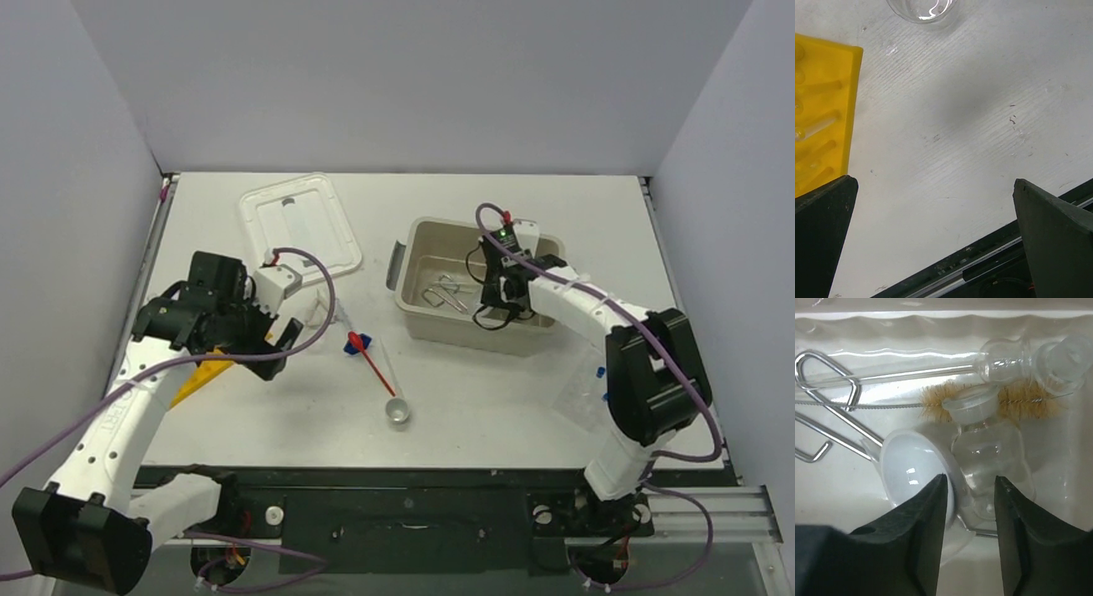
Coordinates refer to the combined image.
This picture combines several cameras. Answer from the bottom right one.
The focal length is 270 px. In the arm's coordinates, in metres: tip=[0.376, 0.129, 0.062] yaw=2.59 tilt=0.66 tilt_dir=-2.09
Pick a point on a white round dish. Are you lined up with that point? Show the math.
White round dish: pixel (913, 472)
Spot straight below the gripper: (970, 473)
Offset right in the picture ≈ -0.034 m
Offset up in the picture ≈ 0.002 m
Picture right, in the arm's axes = (cos(yaw), sin(yaw)) = (cos(2.59), sin(2.59)) = (-0.852, 0.524)
Picture up, in the arm's axes = (-sin(yaw), cos(yaw)) = (-0.524, -0.852)
Move = offset right · picture right + offset up · picture up = -0.034 · (-0.852, 0.524) + 0.002 · (-0.524, -0.852) = (0.028, -0.020) m
Target = tip + move = (0.376, 0.129) + (0.028, -0.020) = (0.404, 0.109) m
Distance to move = √(0.028² + (-0.020)²) = 0.034 m
Lined up (within 0.02 m)? 0.034 ≥ 0.02, so no
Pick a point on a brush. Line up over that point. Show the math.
Brush: pixel (944, 403)
Spot straight below the gripper: (970, 473)
Offset right in the picture ≈ -0.017 m
Offset up in the picture ≈ 0.040 m
Picture right, in the arm's axes = (cos(yaw), sin(yaw)) = (cos(2.59), sin(2.59)) = (-0.852, 0.524)
Picture up, in the arm's axes = (-sin(yaw), cos(yaw)) = (-0.524, -0.852)
Move = offset right · picture right + offset up · picture up = -0.017 · (-0.852, 0.524) + 0.040 · (-0.524, -0.852) = (-0.006, -0.043) m
Target = tip + move = (0.376, 0.129) + (-0.006, -0.043) = (0.370, 0.086) m
Distance to move = √((-0.006)² + (-0.043)²) = 0.043 m
Already lined up (within 0.02 m)? 0.043 ≥ 0.02, so no
